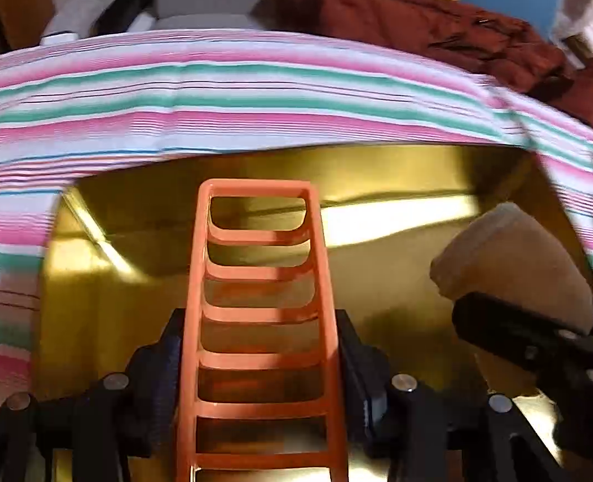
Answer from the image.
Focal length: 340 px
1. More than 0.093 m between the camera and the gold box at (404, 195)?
Yes.
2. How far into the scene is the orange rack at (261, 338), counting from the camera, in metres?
0.155
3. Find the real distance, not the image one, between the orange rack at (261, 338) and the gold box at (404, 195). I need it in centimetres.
12.1
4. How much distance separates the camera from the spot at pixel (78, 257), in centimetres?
13.5
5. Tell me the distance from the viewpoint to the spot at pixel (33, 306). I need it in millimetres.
143
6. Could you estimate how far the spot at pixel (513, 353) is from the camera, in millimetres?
94
